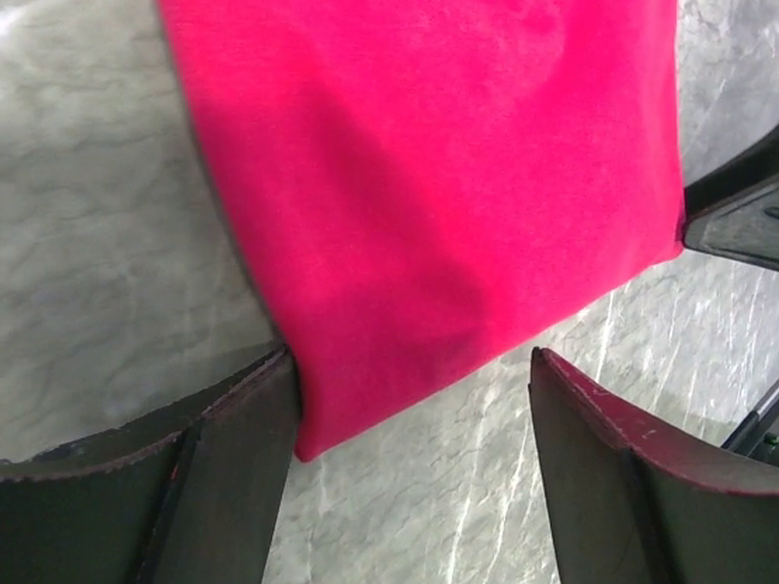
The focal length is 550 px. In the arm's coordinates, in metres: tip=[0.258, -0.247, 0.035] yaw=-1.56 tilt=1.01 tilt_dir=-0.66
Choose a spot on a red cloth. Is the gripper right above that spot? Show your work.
Red cloth: pixel (440, 129)
Going straight down, the gripper lands at: (387, 348)
Gap right in the image ≈ 0.016 m
Gap up in the image ≈ 0.062 m
Image right, in the arm's axes = (cos(yaw), sin(yaw)) = (cos(-1.56), sin(-1.56)) = (0.011, -1.000)
Image up, in the arm's axes = (-sin(yaw), cos(yaw)) = (1.000, 0.011)
Move = gap right * image right + gap up * image up = 0.016 * (0.011, -1.000) + 0.062 * (1.000, 0.011) = (0.062, -0.015) m
Target = tip + move = (0.258, -0.247) + (0.062, -0.015) = (0.320, -0.262) m
Distance to move = sqrt(0.062^2 + (-0.015)^2) = 0.064 m
Lined up (within 0.02 m)? 0.064 >= 0.02, so no
